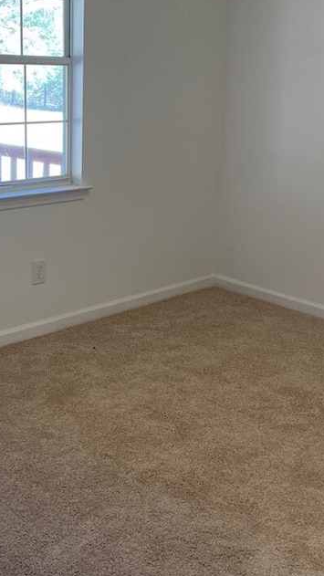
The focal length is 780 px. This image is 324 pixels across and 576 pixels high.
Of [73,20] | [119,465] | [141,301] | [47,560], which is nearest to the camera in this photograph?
[47,560]

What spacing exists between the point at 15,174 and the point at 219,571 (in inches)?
85.8

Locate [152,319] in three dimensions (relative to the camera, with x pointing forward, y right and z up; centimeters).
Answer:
(421, -5, -17)

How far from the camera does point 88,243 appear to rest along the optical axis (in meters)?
4.07

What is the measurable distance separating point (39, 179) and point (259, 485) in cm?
189

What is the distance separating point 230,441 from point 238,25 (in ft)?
8.23

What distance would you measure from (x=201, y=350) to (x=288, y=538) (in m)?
1.49

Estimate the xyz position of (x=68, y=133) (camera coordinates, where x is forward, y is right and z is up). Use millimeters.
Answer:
(3894, -469, 776)

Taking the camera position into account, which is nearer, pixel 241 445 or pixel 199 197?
pixel 241 445

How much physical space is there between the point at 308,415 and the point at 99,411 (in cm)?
85

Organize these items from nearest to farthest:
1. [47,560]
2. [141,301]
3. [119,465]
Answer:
1. [47,560]
2. [119,465]
3. [141,301]

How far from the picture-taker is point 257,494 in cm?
264

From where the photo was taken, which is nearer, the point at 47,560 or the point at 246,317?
the point at 47,560

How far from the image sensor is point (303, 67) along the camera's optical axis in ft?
13.6

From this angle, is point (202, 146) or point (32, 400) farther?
point (202, 146)

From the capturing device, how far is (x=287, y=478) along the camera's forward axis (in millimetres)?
2741

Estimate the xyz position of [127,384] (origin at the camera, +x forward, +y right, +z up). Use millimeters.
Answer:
(3413, -149, -415)

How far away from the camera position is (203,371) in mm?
3583

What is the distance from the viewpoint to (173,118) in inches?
169

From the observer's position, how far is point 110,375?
350 centimetres

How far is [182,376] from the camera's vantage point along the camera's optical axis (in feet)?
11.5

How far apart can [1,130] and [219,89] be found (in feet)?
4.80

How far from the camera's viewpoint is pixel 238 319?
4.25 meters
